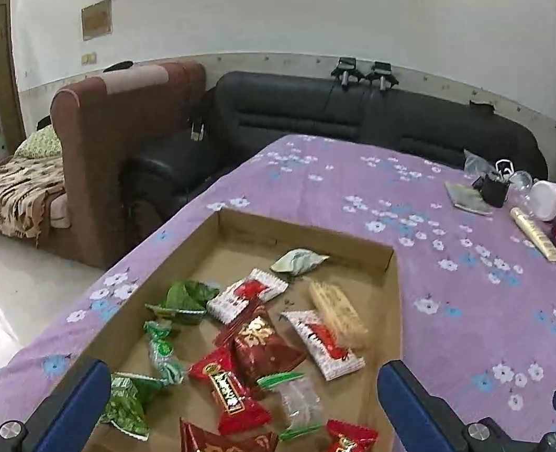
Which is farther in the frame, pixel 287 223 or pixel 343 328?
pixel 287 223

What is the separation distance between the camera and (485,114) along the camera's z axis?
134.1 centimetres

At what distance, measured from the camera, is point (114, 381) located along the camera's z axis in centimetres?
16.5

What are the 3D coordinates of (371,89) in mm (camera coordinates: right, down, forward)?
(463, -674, 1430)

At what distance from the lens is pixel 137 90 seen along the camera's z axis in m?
1.239

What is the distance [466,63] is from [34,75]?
328.5 centimetres

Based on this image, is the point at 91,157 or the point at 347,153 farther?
the point at 91,157

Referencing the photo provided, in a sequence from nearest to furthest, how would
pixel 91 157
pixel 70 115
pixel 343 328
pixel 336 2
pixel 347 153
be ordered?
pixel 343 328, pixel 347 153, pixel 70 115, pixel 91 157, pixel 336 2

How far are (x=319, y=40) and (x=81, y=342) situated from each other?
1771 millimetres

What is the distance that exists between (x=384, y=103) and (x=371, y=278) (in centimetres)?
131.2

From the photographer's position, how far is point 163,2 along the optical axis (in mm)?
1603

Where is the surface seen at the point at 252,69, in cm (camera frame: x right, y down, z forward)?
(-12.5, -91.0, 170.9)

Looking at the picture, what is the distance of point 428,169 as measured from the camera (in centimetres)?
66.5

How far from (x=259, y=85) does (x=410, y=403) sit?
1.662 meters

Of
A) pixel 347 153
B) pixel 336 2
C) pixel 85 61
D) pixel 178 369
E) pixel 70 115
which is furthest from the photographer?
pixel 85 61

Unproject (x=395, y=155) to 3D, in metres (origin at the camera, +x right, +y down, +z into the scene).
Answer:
(0.277, -0.169, 0.712)

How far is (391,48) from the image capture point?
1449 millimetres

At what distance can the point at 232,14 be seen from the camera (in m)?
1.574

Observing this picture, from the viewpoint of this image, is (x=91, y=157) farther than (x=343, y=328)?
Yes

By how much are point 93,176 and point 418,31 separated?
5.632 feet

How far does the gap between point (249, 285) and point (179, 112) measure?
5.042ft

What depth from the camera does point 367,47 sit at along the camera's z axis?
4.869ft

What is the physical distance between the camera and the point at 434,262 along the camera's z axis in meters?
0.363
